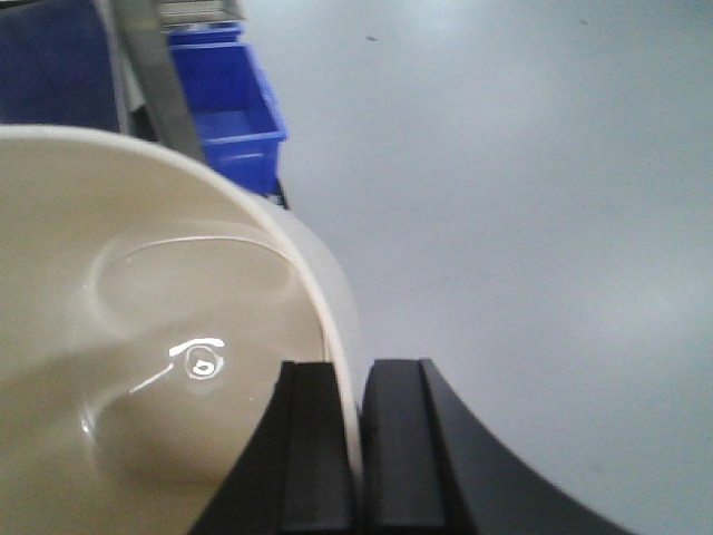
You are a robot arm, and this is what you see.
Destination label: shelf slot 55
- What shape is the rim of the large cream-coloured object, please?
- Curved and rounded
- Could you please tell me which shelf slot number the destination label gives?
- The label gives shelf slot 55.
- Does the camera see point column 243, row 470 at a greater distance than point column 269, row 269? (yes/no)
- No.
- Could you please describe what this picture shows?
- A shiny, cream-coloured rounded object fills the left foreground beside dark gripper fingers, with a blue bin and a smooth grey floor behind.
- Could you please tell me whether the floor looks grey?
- Yes, the floor looks grey.
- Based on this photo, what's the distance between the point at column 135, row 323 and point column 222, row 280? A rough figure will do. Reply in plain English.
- They're about 3 centimeters apart.
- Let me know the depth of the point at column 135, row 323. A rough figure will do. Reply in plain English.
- That's 17 centimeters.
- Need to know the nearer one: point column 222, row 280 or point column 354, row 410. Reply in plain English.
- Looks like point column 354, row 410.
